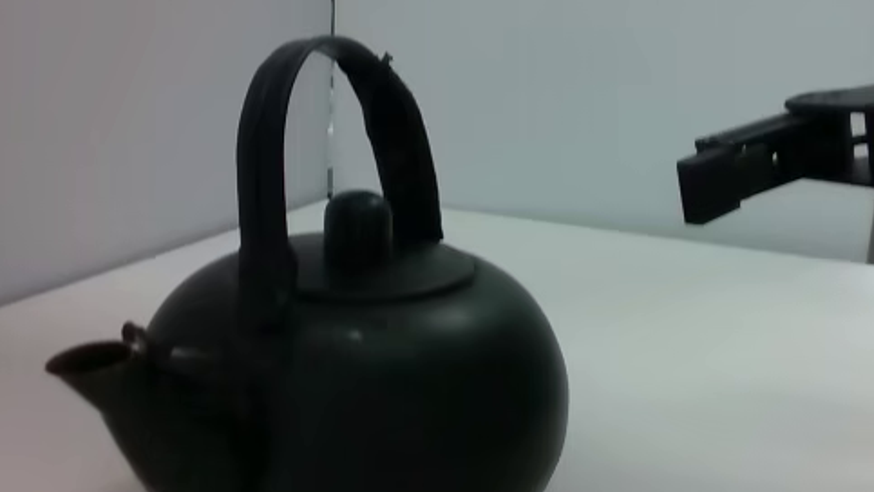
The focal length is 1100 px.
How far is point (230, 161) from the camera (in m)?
0.735
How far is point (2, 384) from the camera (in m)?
0.465
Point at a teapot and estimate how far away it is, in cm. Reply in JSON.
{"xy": [350, 413], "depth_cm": 28.7}
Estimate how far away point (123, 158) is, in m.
0.638
